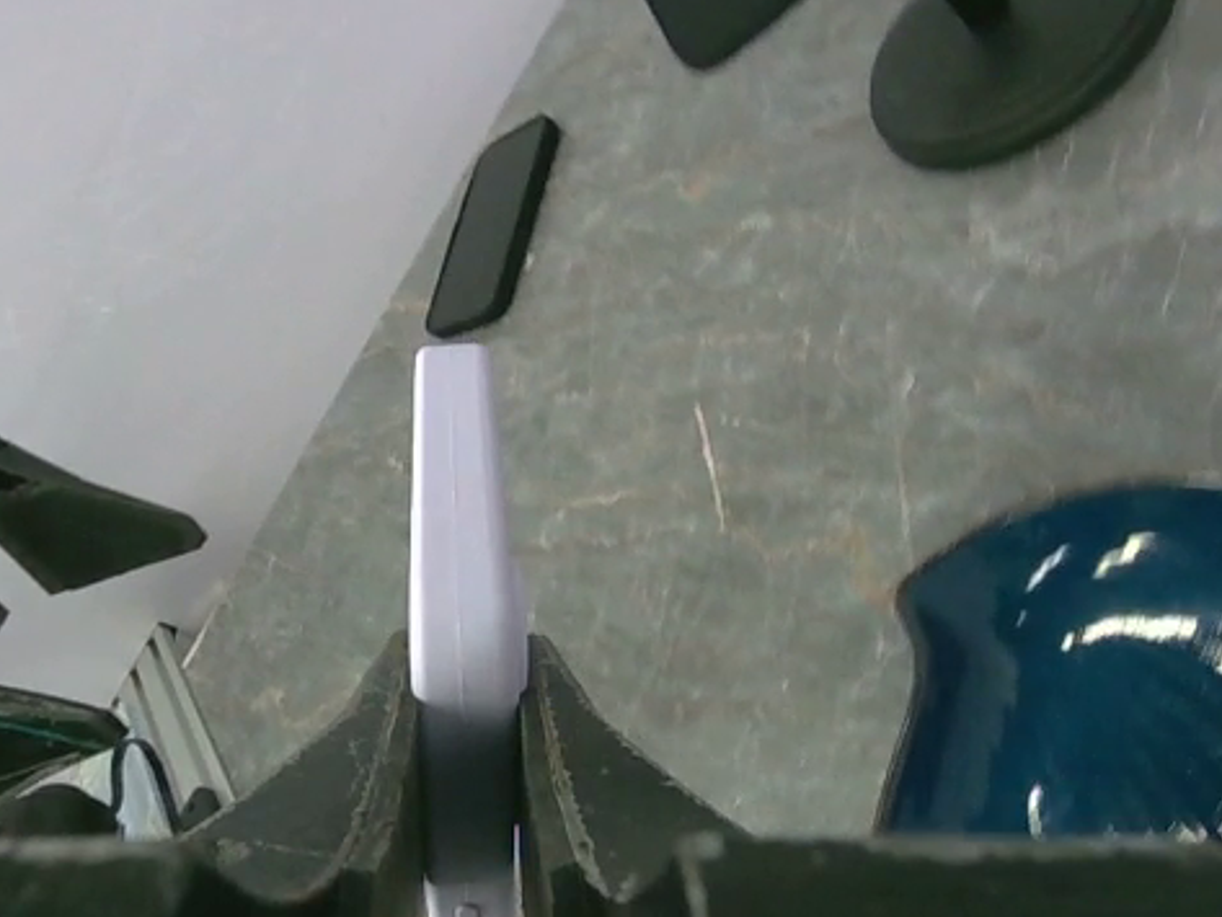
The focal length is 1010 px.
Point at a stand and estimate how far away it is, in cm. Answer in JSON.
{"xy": [1037, 21], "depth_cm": 37.3}
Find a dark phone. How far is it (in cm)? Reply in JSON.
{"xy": [497, 220], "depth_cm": 63.9}
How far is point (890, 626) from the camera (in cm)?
34.2
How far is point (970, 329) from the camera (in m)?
0.363
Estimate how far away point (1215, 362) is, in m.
0.296
